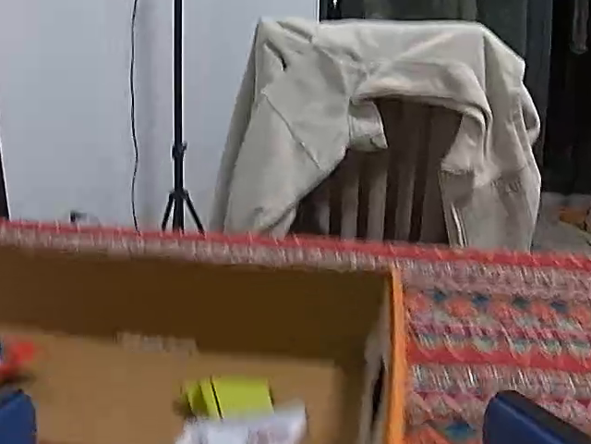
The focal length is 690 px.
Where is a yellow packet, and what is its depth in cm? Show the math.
Pixel: (229, 396)
Opposite edges: (183, 400), (271, 394)
Size in the image = sqrt((271 - 183)^2 + (400 - 394)^2) = 88 px
Physical size ≈ 5.1 cm
Distance = focal length * physical size / size in the image = 690 * 5.1 / 88 = 40.0 cm
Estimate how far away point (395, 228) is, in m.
1.25
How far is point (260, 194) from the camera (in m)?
1.21
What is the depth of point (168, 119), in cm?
190.6
